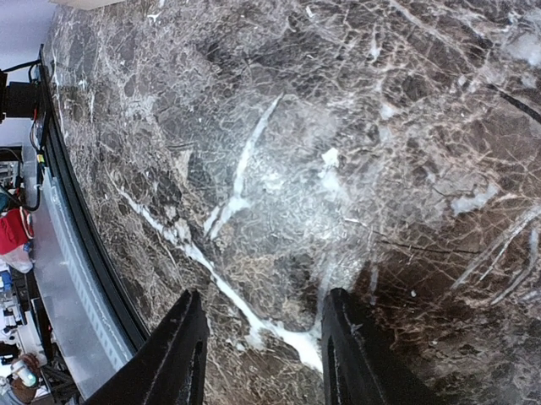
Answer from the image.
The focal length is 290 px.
Prompt: distance from camera to the spot at column 166, row 224? Tell me briefly.
Response: Roughly 15.6 centimeters.

Prompt: From the spot at column 215, row 219, how far is the spot at column 166, row 224? Tell me briefly.
Response: Around 4.1 centimeters, point to point.

Prompt: Where along the depth axis is the spot at column 256, row 83, counting from the camera? Tell me briefly.
Response: About 11.0 centimeters from the camera.

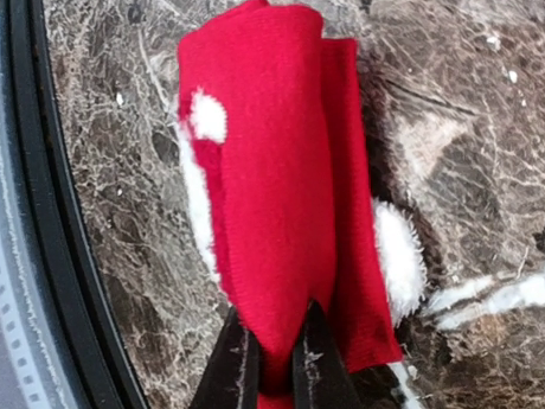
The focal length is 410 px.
Prompt: distance from camera to the spot at column 93, row 229? Tell me briefly.
Response: Roughly 14.8 centimeters.

Prompt: From the spot at column 93, row 229, how far is the spot at column 168, row 349? Tell me briefly.
Response: Around 5.6 centimeters, point to point.

Prompt: Where along the depth axis is the spot at column 267, row 325, counting from the camera? Tell me briefly.
Response: About 6.9 centimeters from the camera.

